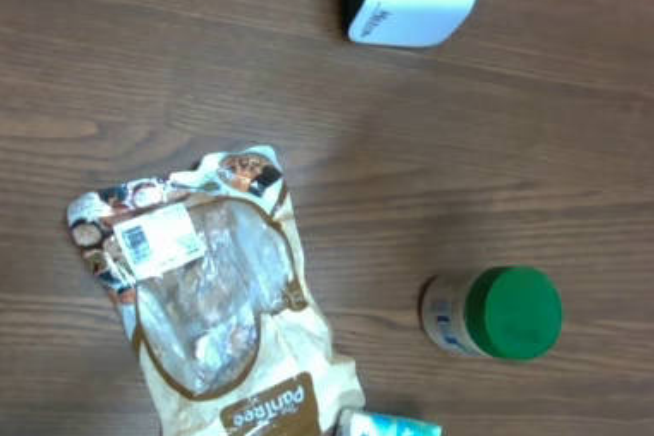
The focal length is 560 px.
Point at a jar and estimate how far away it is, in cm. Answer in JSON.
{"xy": [491, 313], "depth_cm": 37.4}
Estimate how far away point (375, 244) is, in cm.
44.5
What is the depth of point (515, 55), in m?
0.490
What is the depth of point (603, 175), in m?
0.514
